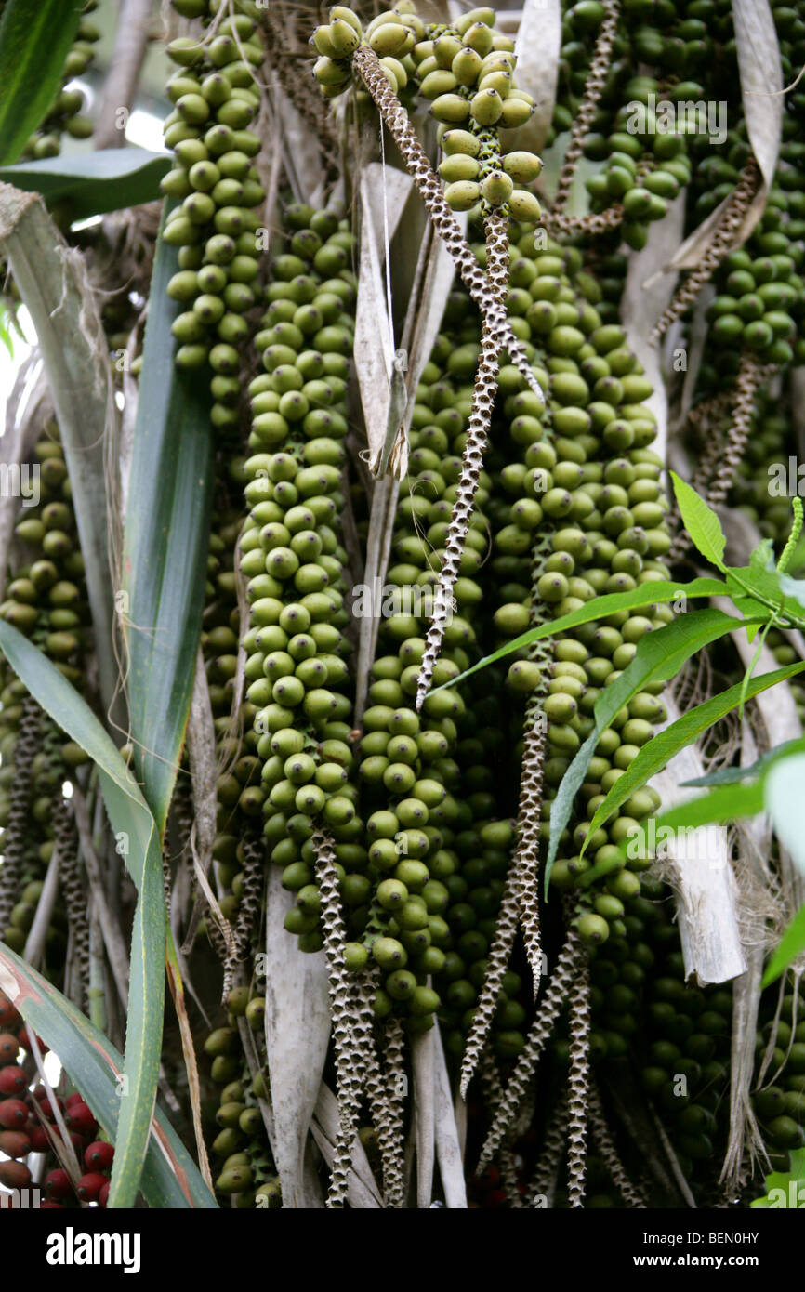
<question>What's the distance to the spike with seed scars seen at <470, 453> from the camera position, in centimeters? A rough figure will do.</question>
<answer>I'd estimate 135cm.</answer>
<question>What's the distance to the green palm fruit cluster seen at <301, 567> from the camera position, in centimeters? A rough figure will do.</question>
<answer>I'd estimate 145cm.</answer>
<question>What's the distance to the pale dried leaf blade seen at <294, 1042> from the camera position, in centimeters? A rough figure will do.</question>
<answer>I'd estimate 143cm.</answer>
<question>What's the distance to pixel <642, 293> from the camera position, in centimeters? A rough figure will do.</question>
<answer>I'd estimate 169cm.</answer>
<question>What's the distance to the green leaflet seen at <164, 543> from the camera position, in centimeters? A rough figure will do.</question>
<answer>I'd estimate 155cm.</answer>
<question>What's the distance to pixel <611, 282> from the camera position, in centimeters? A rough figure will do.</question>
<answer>I'd estimate 168cm.</answer>
